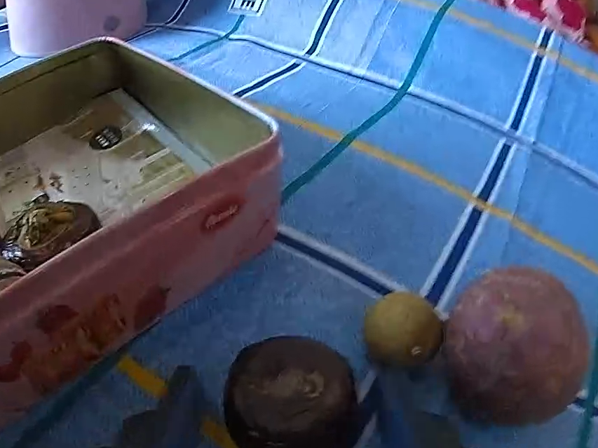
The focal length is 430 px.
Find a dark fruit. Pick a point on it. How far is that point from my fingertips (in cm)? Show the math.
Where the fingertips would meet: pixel (288, 383), depth: about 12.9 cm
Dark fruit: pixel (291, 399), depth: about 10.7 cm
Forward = object depth - fingertip depth = 10.7 - 12.9 = -2.2 cm
Right of the fingertips: about 0.1 cm
Down from the fingertips: about -0.2 cm
Distance = sqrt(forward^2 + right^2 + down^2) = sqrt((-2.2)^2 + 0.1^2 + (-0.2)^2) = 2.2 cm
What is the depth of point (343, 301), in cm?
15.5
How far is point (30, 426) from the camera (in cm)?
11.4
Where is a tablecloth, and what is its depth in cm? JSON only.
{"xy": [491, 98], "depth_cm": 24.6}
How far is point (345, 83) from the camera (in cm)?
27.1
